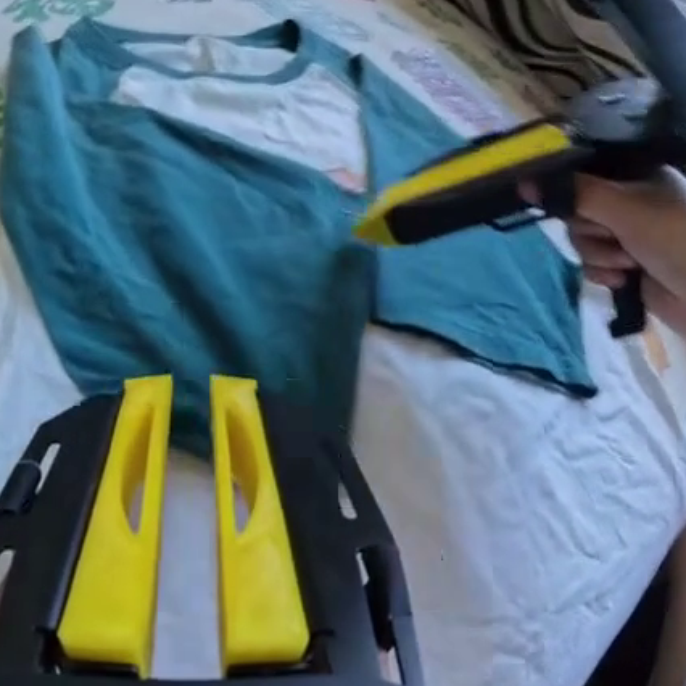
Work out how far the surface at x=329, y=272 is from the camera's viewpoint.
26.0 centimeters.
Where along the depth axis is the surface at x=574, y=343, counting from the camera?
34.8 centimeters.
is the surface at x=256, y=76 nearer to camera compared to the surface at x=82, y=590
No.
